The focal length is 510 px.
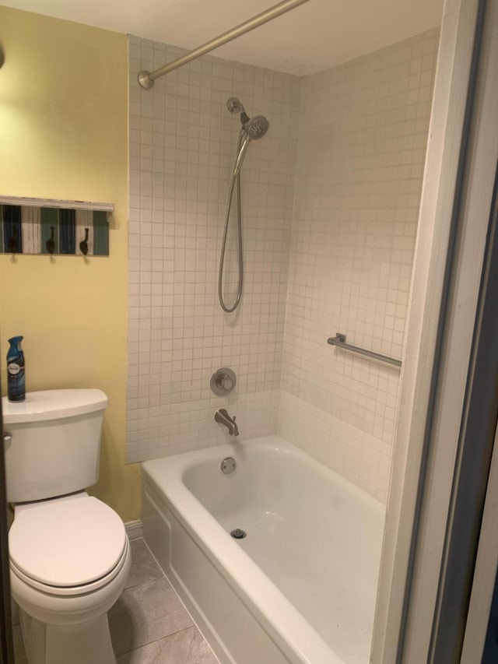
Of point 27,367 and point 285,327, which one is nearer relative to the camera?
point 27,367

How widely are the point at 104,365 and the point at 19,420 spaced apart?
1.52ft

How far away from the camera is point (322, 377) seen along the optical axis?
2.39 m

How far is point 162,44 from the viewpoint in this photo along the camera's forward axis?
206cm

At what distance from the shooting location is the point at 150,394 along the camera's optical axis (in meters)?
2.35

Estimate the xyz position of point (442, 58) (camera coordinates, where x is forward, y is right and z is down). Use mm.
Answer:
(636, 242, -342)

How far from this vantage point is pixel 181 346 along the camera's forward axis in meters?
2.37

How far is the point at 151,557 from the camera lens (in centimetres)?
234

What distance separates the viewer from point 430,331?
0.66 meters

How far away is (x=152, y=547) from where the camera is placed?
7.74 ft

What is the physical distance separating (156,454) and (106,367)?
50cm

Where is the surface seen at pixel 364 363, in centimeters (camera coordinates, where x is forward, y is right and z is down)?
(215, 49, 13)

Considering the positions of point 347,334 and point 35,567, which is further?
point 347,334

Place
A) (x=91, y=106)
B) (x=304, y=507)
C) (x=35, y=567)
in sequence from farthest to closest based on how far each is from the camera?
(x=304, y=507) → (x=91, y=106) → (x=35, y=567)

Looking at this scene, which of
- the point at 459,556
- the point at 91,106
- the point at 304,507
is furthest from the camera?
the point at 304,507

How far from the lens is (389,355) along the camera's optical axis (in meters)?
2.03

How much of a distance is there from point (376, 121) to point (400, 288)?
2.23ft

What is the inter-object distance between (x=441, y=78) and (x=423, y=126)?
133cm

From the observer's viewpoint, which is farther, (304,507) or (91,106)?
(304,507)

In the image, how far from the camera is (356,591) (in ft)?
6.62

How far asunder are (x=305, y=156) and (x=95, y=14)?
3.51ft

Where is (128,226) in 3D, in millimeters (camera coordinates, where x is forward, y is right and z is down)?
(2131, -504, -441)

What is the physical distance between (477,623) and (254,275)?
1.93m
